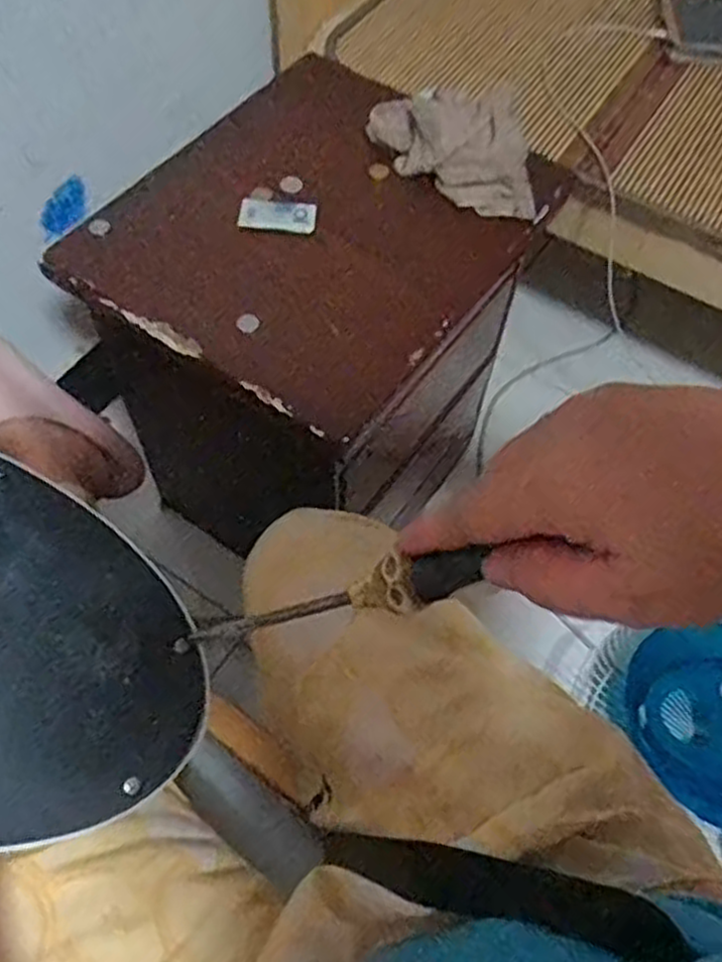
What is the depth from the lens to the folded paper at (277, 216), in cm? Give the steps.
Edges: (238, 212), (316, 220)
True span across the view ≈ 7.1 cm
Span in the image = √((316 − 238)² + (220 − 212)²) = 78 px
Focal length ≈ 770 px
Distance from the camera = focal length × true span / span in the image = 770 × 7.1 / 78 = 70.1 cm
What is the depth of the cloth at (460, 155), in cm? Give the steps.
Edges: (368, 139), (526, 139)
True span across the view ≈ 14.4 cm
Span in the image = 526 − 368 = 158 px
Distance from the camera = focal length × true span / span in the image = 770 × 14.4 / 158 = 70.2 cm
